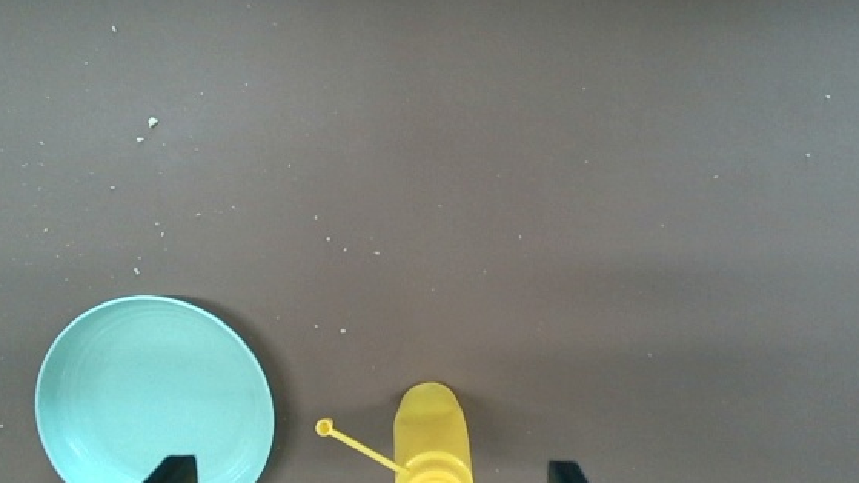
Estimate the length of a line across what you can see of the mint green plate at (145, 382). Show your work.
Actual span ≈ 19.7 cm
Edge pixels: (35, 397), (273, 415)
Apparent span = √((273 − 35)² + (415 − 397)²) = 239 px
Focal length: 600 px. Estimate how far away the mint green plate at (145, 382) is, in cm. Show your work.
Depth = focal length × actual span ÷ apparent span = 600 × 19.7 ÷ 239 = 49.5 cm
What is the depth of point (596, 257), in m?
0.481
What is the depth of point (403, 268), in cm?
48.7
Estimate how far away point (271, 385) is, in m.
0.504
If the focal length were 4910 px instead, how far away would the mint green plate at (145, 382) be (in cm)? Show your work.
Depth = focal length × actual span ÷ apparent span = 4910 × 19.7 ÷ 239 = 404.7 cm
